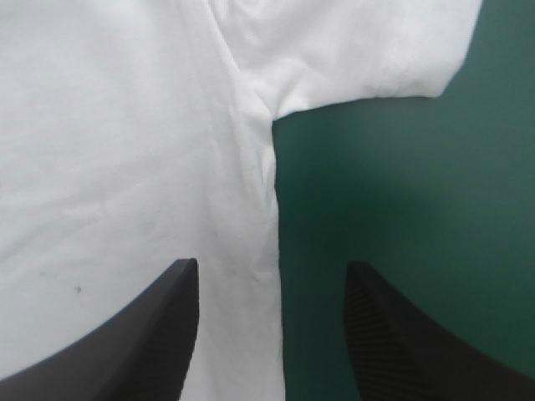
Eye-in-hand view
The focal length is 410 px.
### Tell me if the tool tip is pointed at the sleeve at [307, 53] with no more than 51 mm of miss.
a. No
b. Yes
a.

### How far is the T-shirt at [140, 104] in front of your fingers, counting only the direction they point?
a. 54 mm
b. 184 mm
c. 99 mm
d. 29 mm
a.

### need the TCP aimed at the T-shirt, camera frame up or down?
a. up
b. down
a.

### How much approach distance remains between the fingertips and the sleeve?
a. 36 mm
b. 51 mm
b.

### how much to nudge the hand left or right for the T-shirt
a. left by 49 mm
b. right by 49 mm
a.

